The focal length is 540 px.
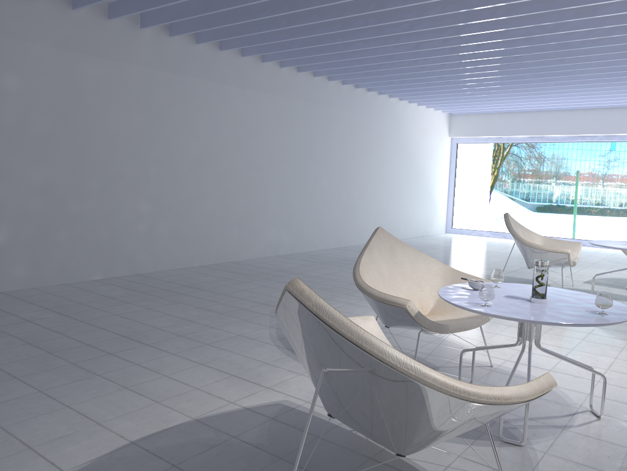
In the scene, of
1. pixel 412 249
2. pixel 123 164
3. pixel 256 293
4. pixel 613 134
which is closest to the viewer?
pixel 412 249

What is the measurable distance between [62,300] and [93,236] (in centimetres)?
97

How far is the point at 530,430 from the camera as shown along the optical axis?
7.67 feet

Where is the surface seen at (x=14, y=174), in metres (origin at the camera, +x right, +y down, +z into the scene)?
(-2.52, -0.51, 4.57)

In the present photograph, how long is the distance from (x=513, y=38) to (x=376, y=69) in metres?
2.08

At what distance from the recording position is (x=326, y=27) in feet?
17.3

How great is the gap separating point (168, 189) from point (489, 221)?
8.83 metres

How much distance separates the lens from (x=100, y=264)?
17.3 feet

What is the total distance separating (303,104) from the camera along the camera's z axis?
24.5 ft

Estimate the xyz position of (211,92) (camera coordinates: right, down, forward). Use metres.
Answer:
(-1.16, -1.62, 6.17)

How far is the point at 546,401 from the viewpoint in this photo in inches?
105

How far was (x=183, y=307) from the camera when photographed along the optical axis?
14.0 ft

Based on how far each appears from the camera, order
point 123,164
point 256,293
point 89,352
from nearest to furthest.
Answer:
point 89,352 → point 256,293 → point 123,164

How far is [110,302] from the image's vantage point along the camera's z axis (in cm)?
436

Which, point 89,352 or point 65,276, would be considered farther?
point 65,276

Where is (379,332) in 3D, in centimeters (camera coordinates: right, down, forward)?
(28, 41, 228)

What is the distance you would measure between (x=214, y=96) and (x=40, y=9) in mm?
2010

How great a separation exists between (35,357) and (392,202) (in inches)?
289

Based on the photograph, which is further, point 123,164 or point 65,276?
point 123,164

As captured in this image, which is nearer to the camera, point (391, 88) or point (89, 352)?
point (89, 352)

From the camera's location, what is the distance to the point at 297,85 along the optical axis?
7322 millimetres

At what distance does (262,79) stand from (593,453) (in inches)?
224

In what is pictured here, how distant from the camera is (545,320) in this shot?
2.09 metres
